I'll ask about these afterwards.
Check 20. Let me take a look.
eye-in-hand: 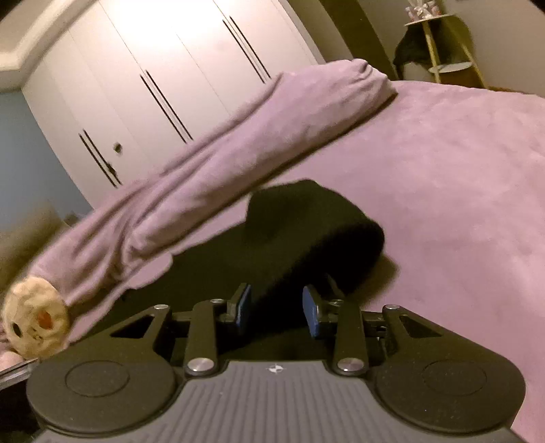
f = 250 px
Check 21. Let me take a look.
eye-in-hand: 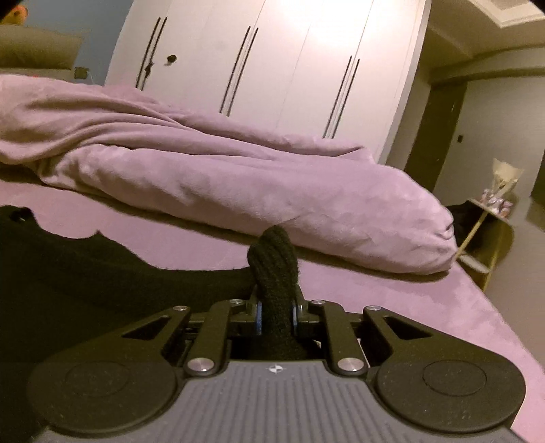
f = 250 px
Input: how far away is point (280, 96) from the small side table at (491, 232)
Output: 77.3in.
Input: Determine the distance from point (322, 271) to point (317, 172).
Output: 7.0in.
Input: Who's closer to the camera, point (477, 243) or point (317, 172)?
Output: Point (317, 172).
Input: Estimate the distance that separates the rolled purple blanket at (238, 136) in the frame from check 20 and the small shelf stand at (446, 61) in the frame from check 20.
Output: 79.9in.
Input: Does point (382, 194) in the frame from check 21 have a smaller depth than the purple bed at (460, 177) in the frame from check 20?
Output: No.
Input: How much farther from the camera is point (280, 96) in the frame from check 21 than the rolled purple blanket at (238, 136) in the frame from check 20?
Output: 44.3in.
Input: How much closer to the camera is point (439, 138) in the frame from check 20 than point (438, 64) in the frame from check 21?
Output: 87.6in.
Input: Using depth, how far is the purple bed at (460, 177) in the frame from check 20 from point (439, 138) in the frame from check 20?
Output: 4.4in.
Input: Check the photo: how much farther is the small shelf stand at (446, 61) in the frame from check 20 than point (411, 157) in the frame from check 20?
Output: 42.1in.
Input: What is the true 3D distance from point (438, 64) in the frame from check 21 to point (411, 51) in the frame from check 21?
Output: 75.6in.
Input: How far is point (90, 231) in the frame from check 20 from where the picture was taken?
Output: 23.0in.
